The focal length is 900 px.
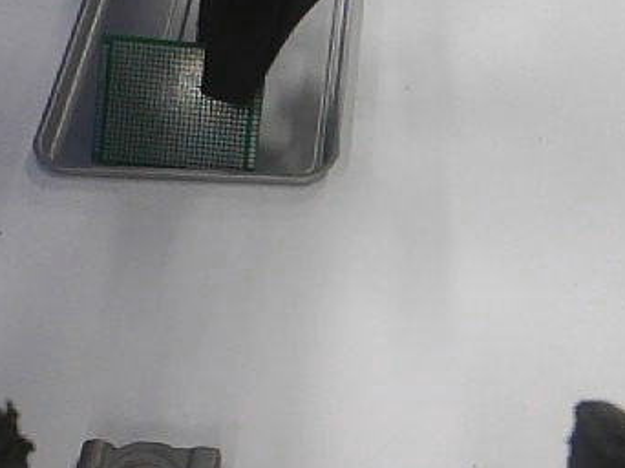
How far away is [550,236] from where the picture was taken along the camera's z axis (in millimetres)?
393

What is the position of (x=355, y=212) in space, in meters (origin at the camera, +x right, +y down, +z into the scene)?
(0.019, -0.009, 0.404)

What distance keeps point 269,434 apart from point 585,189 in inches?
7.12

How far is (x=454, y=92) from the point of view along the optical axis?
44.5 cm

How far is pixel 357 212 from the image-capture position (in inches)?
15.90

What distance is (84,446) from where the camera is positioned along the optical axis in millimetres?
331

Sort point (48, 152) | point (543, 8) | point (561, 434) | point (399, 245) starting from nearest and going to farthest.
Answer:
point (561, 434) → point (399, 245) → point (48, 152) → point (543, 8)

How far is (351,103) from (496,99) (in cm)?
7.0

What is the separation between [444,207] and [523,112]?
0.228 feet

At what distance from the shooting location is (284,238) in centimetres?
39.7

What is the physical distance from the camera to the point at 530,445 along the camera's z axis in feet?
1.109

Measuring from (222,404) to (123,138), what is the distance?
0.146 metres

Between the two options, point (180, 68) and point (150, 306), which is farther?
point (180, 68)

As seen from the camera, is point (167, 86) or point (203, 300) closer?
point (203, 300)

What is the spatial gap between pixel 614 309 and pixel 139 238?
20.4 cm

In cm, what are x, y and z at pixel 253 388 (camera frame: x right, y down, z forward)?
(-2.4, 6.1, 35.4)

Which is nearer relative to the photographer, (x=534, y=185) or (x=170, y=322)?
(x=170, y=322)

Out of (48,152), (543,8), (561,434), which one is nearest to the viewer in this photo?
(561,434)

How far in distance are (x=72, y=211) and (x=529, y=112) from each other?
0.220 meters

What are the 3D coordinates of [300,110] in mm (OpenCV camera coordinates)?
(-6, -60, 438)

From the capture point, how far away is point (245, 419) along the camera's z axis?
347 millimetres

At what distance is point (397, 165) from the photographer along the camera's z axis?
41.9cm

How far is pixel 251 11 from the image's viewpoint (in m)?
0.349
